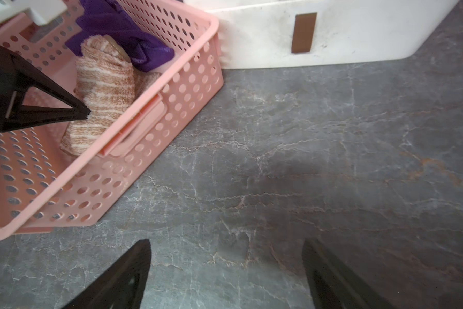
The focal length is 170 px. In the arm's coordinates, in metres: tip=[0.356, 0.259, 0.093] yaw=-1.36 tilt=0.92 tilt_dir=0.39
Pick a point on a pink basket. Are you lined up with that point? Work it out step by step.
Pink basket: pixel (31, 204)
Going straight down, the gripper lands at: (244, 245)
Gap right in the picture ~ -0.165 m
Gap up in the picture ~ 0.028 m
Picture right, in the arm's axes = (cos(yaw), sin(yaw)) = (cos(-1.36), sin(-1.36)) = (0.209, -0.978)
Picture up, in the arm's axes = (-sin(yaw), cos(yaw)) = (0.978, 0.209)
Move = gap right * picture right + gap up * picture up = -0.165 * (0.209, -0.978) + 0.028 * (0.978, 0.209) = (-0.007, 0.167) m
Goal = tip + move = (0.356, 0.259) + (-0.007, 0.167) = (0.349, 0.426) m
Length of the move = sqrt((-0.007)**2 + 0.167**2) = 0.167 m
Lined up (within 0.02 m)? 0.167 >= 0.02, so no
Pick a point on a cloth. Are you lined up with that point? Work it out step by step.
Cloth: pixel (104, 19)
Going straight down, the gripper lands at: (244, 245)
Gap right in the picture ~ -0.224 m
Gap up in the picture ~ 0.327 m
Picture right, in the arm's axes = (cos(yaw), sin(yaw)) = (cos(-1.36), sin(-1.36)) = (0.209, -0.978)
Picture up, in the arm's axes = (-sin(yaw), cos(yaw)) = (0.978, 0.209)
Move = gap right * picture right + gap up * picture up = -0.224 * (0.209, -0.978) + 0.327 * (0.978, 0.209) = (0.273, 0.287) m
Goal = tip + move = (0.356, 0.259) + (0.273, 0.287) = (0.629, 0.546) m
Length of the move = sqrt(0.273**2 + 0.287**2) = 0.396 m
Lined up (within 0.02 m)? 0.396 >= 0.02, so no
